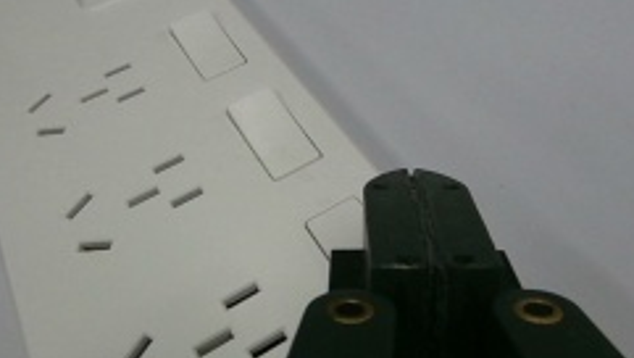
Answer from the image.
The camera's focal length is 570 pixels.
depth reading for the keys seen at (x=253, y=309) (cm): no keys in view
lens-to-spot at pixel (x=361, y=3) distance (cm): 21.9
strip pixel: (x=135, y=193)
